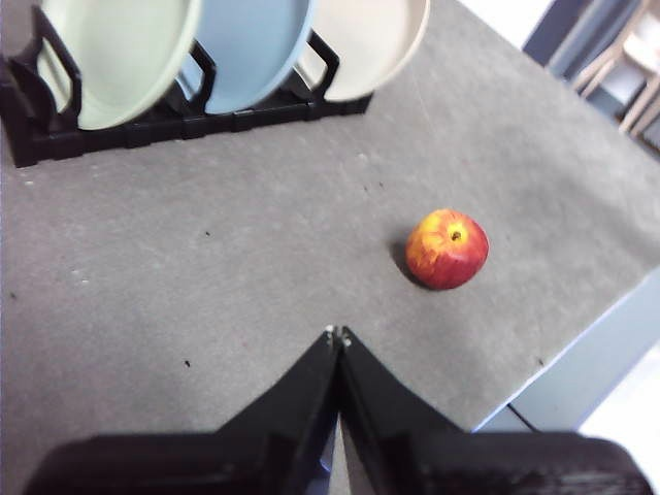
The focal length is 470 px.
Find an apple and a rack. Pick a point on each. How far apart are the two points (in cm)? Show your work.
Apple: pixel (448, 244), depth ≈ 42.1 cm
Rack: pixel (42, 133), depth ≈ 39.1 cm
Gap in the image plane ≈ 35.7 cm
Depth gap = 42.1 − 39.1 = 3.0 cm
Total distance = √(gap in the image plane² + depth gap²) = √(35.7² + 3.0²) = 35.8 cm
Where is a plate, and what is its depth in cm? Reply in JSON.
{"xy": [129, 45], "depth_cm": 41.1}
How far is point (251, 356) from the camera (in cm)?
35.1
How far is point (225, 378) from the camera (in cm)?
33.6
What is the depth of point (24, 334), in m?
0.31
